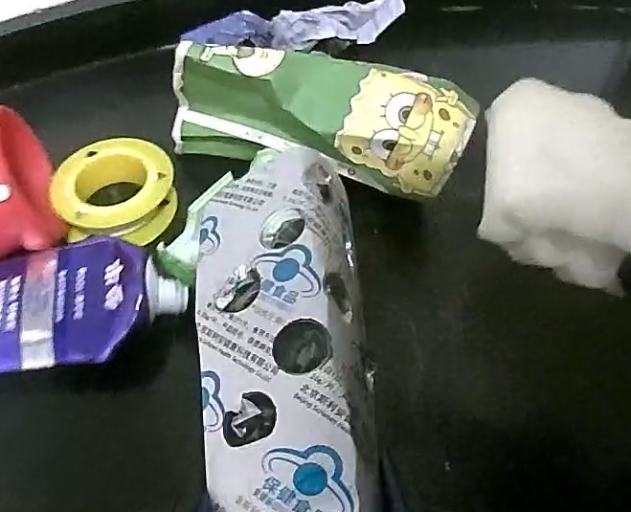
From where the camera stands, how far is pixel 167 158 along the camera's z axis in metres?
0.255

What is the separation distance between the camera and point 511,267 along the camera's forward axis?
0.258 meters

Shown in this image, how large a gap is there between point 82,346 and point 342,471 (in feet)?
0.441

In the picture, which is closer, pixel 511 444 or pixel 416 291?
pixel 511 444

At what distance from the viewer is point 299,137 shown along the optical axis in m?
0.249

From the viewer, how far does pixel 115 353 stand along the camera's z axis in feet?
0.647

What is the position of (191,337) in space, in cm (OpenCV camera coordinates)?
(-4.8, 3.1, 22.2)

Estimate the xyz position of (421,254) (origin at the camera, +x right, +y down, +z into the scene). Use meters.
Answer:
(0.047, -0.001, 0.258)

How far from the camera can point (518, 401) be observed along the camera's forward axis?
0.217 m

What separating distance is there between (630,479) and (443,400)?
0.086 meters

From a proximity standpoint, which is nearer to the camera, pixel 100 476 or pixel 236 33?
pixel 100 476

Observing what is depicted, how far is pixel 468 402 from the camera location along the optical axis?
0.705 ft

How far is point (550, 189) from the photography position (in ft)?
0.439

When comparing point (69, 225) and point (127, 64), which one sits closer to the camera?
point (69, 225)

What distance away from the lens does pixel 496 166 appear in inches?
5.56

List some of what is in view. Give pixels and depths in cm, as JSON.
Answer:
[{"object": "green cartoon-printed carton", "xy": [341, 108], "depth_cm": 24.0}, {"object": "dark glossy counter", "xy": [579, 424], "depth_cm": 21.2}]

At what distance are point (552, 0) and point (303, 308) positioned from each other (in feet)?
1.474
